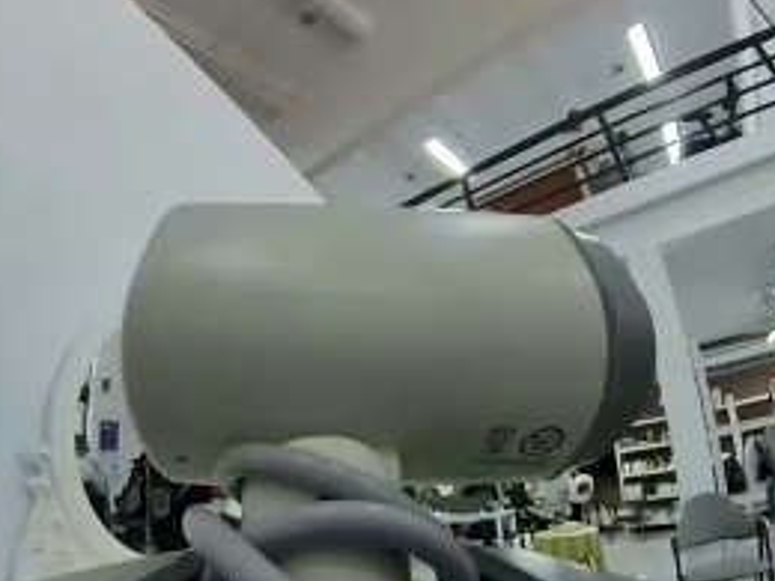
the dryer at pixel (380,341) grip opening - 6 cm
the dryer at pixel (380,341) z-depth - 10 cm
